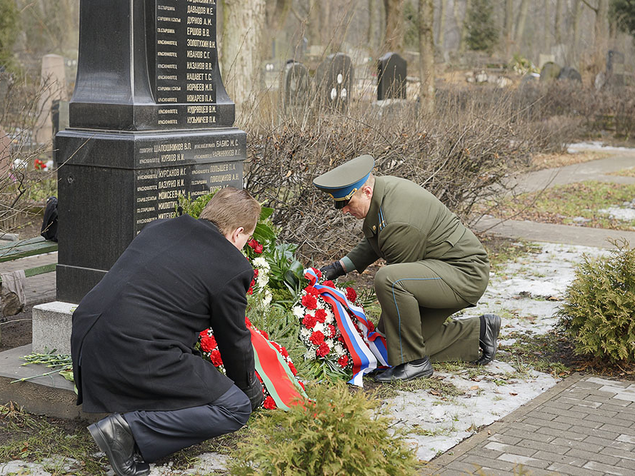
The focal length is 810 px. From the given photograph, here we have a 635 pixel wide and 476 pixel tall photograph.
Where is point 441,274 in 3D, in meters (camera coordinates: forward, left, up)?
(5.05, -0.78, -0.23)

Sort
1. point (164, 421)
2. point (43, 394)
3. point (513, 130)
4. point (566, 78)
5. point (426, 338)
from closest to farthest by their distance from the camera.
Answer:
point (164, 421) → point (43, 394) → point (426, 338) → point (513, 130) → point (566, 78)

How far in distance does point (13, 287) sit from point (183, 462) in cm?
269

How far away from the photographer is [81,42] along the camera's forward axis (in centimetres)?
497

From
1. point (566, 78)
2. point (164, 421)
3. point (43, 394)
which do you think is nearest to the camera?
point (164, 421)

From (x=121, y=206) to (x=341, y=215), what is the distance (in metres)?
3.08

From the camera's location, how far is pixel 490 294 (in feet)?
24.1

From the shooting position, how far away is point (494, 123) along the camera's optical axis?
9183 mm

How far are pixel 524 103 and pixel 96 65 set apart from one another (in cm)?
1670

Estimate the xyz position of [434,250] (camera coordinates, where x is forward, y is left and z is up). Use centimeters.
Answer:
(513, -75, -8)

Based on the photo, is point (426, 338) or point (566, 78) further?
point (566, 78)

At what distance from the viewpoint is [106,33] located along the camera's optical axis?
4893 millimetres

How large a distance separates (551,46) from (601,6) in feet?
75.4

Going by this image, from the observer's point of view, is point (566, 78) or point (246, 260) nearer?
point (246, 260)

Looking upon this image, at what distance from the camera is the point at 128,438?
3.57 meters

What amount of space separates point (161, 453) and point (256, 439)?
1094 mm

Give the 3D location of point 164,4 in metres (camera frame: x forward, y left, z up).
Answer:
(4.88, 0.93, 1.41)

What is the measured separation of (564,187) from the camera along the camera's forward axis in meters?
14.9

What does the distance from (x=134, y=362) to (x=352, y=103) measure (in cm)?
530

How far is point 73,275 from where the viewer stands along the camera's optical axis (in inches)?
195

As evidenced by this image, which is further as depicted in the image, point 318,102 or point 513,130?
point 513,130

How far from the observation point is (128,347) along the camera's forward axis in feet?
11.4

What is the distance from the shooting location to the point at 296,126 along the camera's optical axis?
713cm
